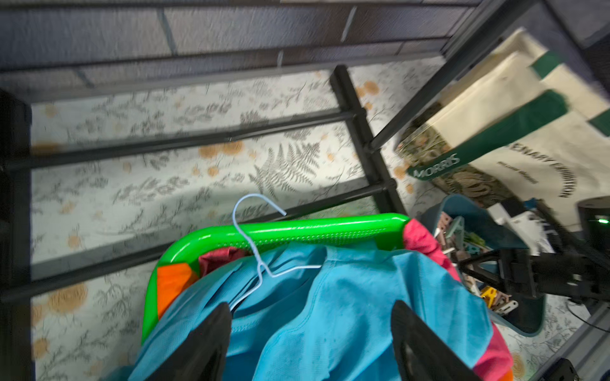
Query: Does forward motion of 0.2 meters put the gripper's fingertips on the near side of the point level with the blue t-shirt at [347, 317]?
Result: no
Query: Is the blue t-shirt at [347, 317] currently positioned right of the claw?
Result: yes
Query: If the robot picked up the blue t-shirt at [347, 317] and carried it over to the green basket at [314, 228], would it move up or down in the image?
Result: up
